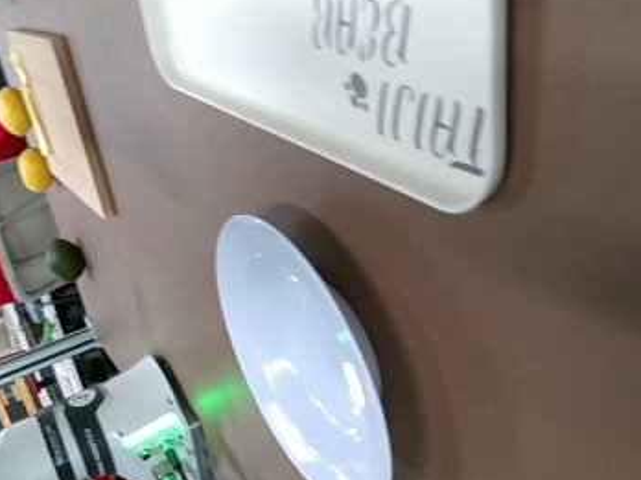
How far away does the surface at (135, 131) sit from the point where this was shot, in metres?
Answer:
around 0.75 metres
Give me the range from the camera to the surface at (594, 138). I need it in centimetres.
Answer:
around 24 centimetres
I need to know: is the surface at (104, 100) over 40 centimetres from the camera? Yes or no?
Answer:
yes
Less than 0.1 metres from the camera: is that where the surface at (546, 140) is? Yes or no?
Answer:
no
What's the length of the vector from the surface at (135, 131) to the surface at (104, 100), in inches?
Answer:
around 4 inches
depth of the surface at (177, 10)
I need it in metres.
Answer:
around 0.52 metres
